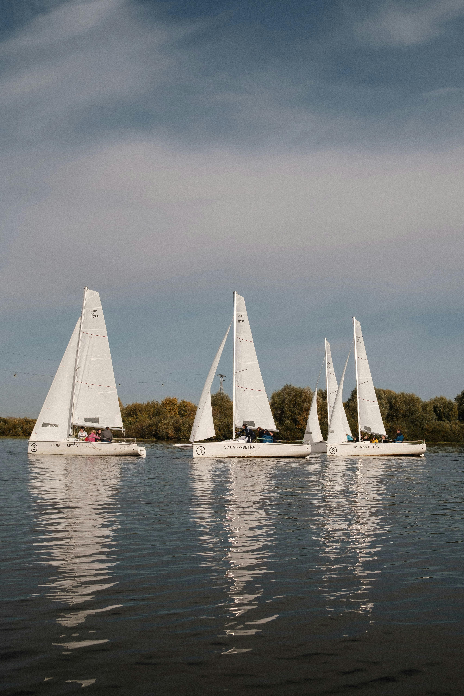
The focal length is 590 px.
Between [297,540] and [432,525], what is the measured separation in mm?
4385

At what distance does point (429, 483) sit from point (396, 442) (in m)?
19.9

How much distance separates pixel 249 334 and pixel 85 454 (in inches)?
569

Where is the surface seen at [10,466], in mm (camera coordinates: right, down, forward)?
(-13005, 6934, 34406)

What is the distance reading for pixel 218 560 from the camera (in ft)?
35.2

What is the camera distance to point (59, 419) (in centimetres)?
4109

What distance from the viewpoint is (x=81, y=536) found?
1282 cm

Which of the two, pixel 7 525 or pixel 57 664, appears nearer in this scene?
pixel 57 664

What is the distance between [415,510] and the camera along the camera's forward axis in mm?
17812

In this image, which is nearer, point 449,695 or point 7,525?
point 449,695

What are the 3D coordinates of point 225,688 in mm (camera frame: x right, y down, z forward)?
(-62, 3329, 5727)

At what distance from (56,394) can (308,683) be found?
124 feet

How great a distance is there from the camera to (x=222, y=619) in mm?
7621

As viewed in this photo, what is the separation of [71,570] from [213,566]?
241 centimetres

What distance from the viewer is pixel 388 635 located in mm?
7172

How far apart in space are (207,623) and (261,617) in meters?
0.76

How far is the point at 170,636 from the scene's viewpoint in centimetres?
704

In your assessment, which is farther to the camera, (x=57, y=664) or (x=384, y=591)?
(x=384, y=591)

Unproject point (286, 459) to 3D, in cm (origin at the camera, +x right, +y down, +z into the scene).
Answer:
(390, 791, 4156)

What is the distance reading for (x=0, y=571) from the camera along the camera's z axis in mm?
9812

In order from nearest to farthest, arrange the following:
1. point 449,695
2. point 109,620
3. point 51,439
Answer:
point 449,695
point 109,620
point 51,439

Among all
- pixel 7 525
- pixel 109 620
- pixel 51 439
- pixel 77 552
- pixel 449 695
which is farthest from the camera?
pixel 51 439

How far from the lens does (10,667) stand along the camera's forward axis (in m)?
6.14
